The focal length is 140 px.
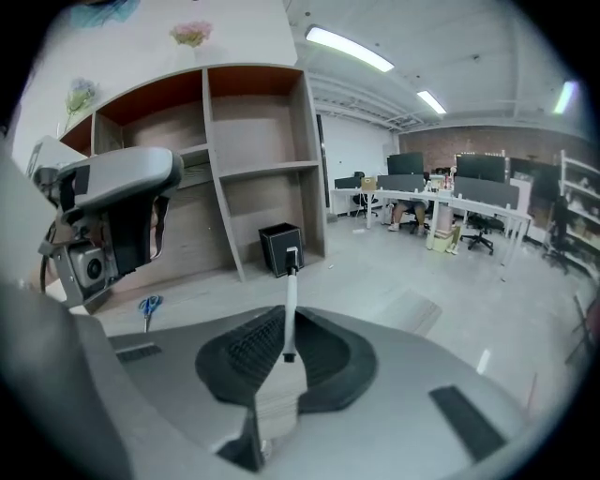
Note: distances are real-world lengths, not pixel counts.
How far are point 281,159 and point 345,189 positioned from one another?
9.151ft

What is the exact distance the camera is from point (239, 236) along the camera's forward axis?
439 mm

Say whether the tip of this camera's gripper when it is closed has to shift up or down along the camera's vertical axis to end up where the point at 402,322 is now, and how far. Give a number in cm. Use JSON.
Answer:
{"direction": "down", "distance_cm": 8.7}

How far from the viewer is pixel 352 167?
11.013 ft

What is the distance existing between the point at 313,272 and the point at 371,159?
175.45 inches

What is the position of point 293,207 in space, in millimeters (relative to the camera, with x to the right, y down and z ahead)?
(-6, -109, 479)

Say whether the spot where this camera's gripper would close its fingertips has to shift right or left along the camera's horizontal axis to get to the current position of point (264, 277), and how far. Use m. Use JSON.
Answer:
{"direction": "left", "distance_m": 0.075}

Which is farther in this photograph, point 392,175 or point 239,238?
point 392,175

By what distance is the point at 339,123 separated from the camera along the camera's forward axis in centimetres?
291.0

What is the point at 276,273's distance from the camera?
353 mm

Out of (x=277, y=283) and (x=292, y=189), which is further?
(x=292, y=189)

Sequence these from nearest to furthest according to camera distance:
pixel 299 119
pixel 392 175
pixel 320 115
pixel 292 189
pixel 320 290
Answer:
pixel 320 290
pixel 299 119
pixel 292 189
pixel 392 175
pixel 320 115

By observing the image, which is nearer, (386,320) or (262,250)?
(386,320)

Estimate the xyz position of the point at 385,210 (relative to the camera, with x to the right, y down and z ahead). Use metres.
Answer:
(1.978, -0.635, 2.765)

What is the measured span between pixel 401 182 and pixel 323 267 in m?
2.228

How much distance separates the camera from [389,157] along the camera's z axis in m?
1.866

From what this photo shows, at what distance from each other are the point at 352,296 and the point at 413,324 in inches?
4.91

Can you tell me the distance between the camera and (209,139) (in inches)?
8.92

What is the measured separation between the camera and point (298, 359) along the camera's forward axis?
0.537 ft

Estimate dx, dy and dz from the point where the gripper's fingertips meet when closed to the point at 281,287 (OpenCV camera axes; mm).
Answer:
(-25, 60, 215)

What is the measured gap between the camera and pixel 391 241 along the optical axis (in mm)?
2002

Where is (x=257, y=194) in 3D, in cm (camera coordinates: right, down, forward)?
(-11.9, -14.0, 42.3)

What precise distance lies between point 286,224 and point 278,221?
0.072m

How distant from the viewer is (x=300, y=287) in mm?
315

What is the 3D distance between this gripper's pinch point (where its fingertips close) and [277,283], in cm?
24.0

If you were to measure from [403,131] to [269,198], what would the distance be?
18.293ft

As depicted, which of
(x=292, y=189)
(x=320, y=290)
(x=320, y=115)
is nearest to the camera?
(x=320, y=290)
